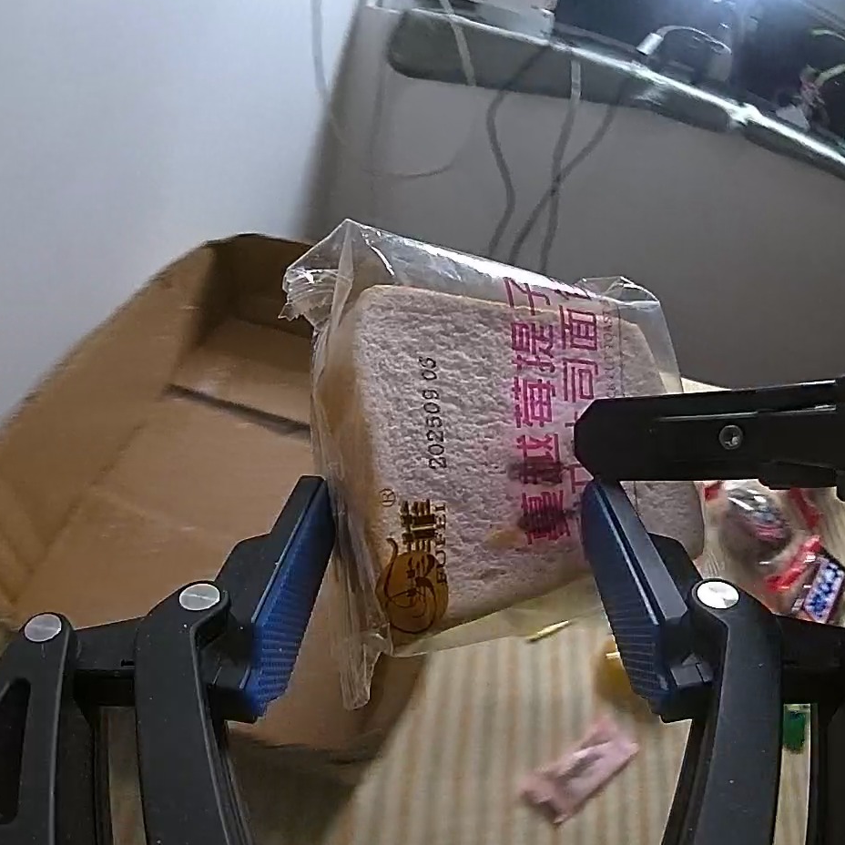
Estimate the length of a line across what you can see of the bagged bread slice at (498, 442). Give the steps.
Actual size ~ 6.7 cm
Endpoints: (464, 296), (535, 596)
Size in the image = sqrt((535 - 464)**2 + (596 - 296)**2) = 308 px
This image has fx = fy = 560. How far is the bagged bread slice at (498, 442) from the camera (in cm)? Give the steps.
Distance from the camera = focal length * actual size / size in the image = 560 * 6.7 / 308 = 12.2 cm
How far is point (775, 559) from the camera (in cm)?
26.1
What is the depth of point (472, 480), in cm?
10.8
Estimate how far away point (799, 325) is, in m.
0.720
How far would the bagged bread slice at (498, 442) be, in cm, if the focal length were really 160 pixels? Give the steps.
Distance from the camera = focal length * actual size / size in the image = 160 * 6.7 / 308 = 3.5 cm
